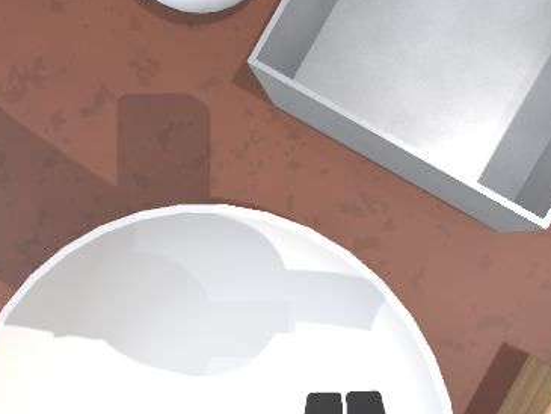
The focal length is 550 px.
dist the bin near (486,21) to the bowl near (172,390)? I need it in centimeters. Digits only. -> 20.6
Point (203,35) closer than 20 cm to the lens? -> nope
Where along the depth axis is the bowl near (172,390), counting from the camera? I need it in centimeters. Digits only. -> 23.7
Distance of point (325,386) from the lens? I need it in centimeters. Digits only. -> 22.6
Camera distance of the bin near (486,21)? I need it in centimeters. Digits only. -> 22.7
